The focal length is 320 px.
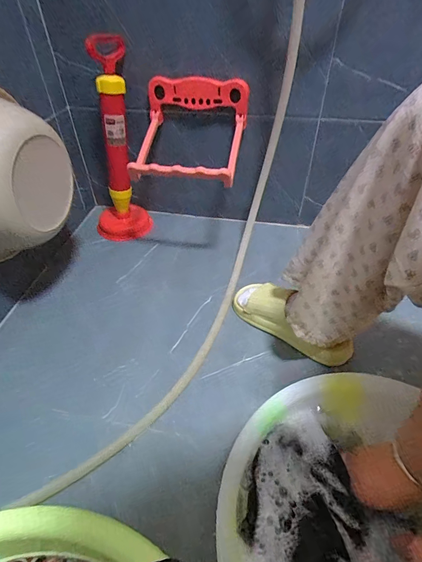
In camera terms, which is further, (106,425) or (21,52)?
(21,52)

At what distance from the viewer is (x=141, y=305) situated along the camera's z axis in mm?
715

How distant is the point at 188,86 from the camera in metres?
0.71

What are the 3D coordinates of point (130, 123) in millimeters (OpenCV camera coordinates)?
(-199, -393, 807)

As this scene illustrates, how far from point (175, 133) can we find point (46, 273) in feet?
1.45

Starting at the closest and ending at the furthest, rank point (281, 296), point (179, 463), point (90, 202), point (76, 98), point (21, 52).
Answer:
point (179, 463) < point (281, 296) < point (21, 52) < point (76, 98) < point (90, 202)

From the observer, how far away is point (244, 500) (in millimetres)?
354

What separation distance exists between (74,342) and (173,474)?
12.49 inches

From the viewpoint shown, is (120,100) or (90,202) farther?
(90,202)

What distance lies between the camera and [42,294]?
0.73 m

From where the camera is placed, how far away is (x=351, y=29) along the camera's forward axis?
2.010ft

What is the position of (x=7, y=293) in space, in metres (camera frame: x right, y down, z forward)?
(-0.432, 0.026, 0.690)

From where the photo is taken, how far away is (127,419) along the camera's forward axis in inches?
20.94

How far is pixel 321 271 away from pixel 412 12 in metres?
0.53

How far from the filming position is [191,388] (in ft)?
1.83

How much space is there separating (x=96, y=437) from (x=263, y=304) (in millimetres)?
367

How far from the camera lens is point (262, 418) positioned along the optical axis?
421 mm

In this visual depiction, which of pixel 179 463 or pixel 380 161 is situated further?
pixel 179 463

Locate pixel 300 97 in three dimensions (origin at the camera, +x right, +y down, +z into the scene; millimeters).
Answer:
(189, -385, 682)

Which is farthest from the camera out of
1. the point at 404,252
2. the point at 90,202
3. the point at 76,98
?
the point at 90,202

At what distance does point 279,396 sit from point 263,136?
636mm

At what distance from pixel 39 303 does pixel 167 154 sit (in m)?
0.45

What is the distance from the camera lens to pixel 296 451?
0.41 metres
